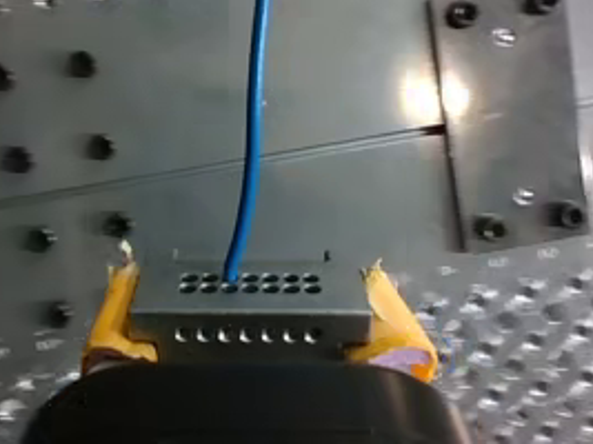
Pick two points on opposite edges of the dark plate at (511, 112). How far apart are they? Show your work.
Real size ≈ 5.1 cm
Edges: (443, 122), (577, 104)
Apparent size = √((577 - 443)² + (122 - 104)²) = 135 px
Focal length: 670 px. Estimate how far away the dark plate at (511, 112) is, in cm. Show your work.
Depth = focal length × real size / apparent size = 670 × 5.1 / 135 = 25.3 cm
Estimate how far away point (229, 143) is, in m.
0.25
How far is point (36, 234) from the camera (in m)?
0.25
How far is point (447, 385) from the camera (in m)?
0.27
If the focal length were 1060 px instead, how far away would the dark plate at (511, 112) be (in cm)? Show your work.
Depth = focal length × real size / apparent size = 1060 × 5.1 / 135 = 40.0 cm
